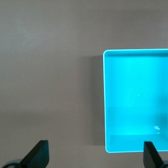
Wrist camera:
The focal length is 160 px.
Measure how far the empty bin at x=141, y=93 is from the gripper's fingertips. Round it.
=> roughly 42 centimeters
